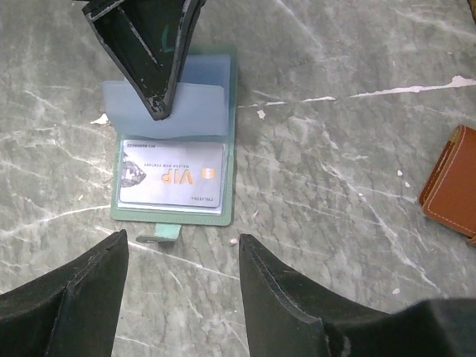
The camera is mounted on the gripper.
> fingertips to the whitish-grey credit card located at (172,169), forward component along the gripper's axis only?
0.137 metres
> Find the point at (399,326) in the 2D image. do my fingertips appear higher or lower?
higher
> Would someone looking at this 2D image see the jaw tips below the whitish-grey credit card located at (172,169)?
yes
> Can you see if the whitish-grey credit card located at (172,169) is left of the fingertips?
yes
